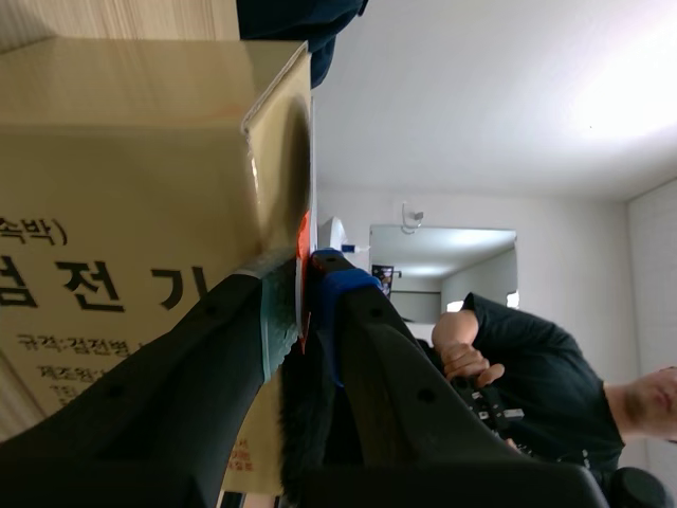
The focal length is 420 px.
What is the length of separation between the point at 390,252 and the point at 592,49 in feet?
6.02

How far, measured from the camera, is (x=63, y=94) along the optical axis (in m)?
0.11

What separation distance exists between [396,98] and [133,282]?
1.57 meters

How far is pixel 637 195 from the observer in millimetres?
2231

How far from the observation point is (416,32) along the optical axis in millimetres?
1206

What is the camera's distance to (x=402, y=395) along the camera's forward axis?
66 mm

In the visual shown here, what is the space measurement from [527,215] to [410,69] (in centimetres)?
138.1

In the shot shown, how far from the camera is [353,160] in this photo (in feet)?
6.91

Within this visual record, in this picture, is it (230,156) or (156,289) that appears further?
(156,289)

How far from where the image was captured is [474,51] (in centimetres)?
126.7

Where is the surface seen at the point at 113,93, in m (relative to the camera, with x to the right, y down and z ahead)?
(-0.063, -0.043, 0.111)

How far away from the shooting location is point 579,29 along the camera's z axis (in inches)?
44.97

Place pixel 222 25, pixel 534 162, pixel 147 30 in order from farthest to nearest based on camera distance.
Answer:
1. pixel 534 162
2. pixel 222 25
3. pixel 147 30

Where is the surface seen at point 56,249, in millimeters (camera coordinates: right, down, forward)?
(-81, -1, 114)

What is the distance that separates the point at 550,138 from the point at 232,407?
194.2 centimetres

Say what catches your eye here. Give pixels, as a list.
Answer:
- thin orange-red handle [305,245]
- black shirt [517,364]

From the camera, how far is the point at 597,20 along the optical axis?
3.636 ft

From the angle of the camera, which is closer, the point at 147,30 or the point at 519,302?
the point at 147,30
